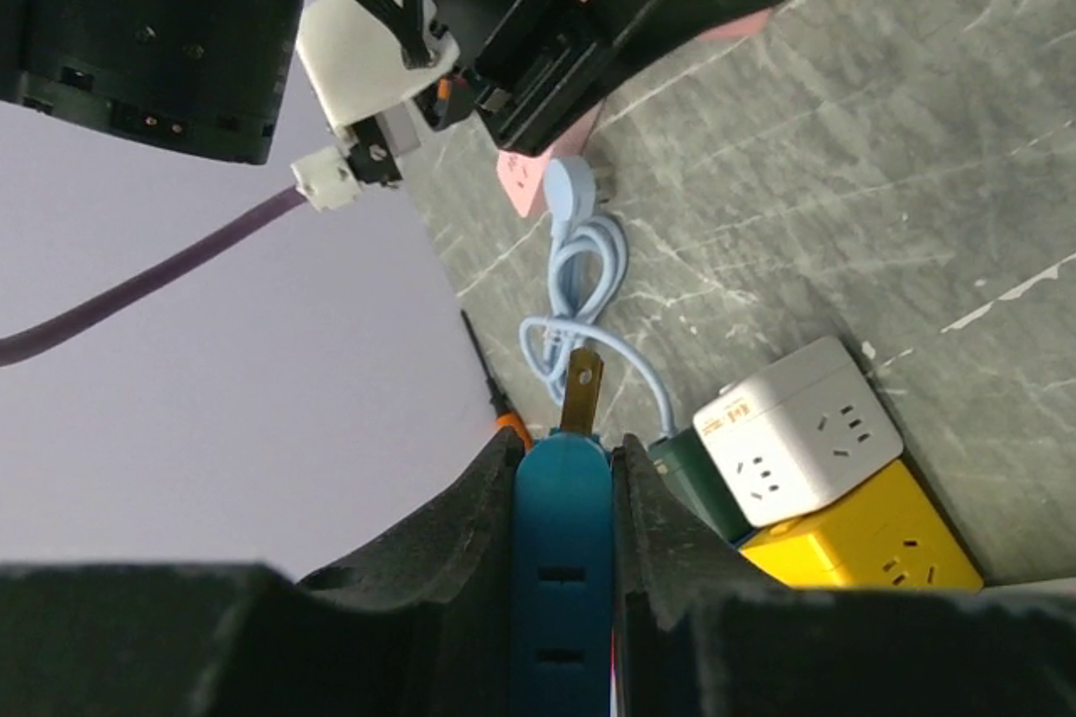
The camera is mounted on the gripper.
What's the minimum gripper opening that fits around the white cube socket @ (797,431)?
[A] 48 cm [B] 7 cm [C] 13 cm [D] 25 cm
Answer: B
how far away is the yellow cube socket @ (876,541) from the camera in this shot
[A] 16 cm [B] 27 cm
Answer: B
